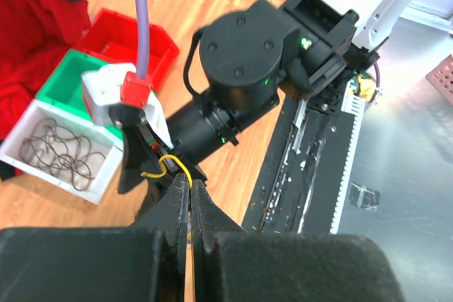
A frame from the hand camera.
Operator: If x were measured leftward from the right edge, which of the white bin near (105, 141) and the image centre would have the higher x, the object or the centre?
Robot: the object
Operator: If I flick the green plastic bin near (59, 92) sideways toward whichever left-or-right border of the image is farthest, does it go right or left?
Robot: right
